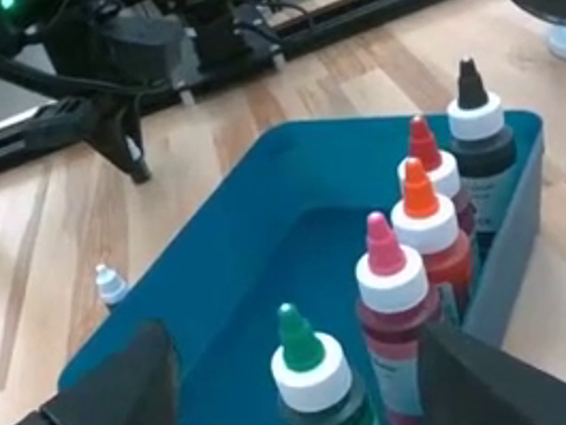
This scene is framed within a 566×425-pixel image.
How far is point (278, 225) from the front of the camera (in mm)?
496

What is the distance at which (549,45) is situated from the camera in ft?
2.021

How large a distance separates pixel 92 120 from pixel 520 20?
1.366ft

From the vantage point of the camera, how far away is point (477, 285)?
0.339m

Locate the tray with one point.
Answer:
(253,268)

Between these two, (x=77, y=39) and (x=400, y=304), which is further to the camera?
(x=77, y=39)

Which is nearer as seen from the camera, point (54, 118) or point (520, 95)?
point (54, 118)

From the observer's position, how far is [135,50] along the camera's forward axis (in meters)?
0.544

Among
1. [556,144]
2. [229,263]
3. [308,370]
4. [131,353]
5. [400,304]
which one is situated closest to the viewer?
[131,353]

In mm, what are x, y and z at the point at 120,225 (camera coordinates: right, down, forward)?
(-141, 11, 588)

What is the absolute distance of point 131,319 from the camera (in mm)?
376

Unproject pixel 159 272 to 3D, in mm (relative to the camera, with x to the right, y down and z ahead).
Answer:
(-72, 35, 395)

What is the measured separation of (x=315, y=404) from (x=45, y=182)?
537 mm

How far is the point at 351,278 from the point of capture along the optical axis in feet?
1.452

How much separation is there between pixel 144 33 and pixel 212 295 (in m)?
0.234

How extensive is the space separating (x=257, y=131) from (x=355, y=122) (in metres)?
0.207

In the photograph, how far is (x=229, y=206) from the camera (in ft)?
1.481

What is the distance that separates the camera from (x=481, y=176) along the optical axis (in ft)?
1.234
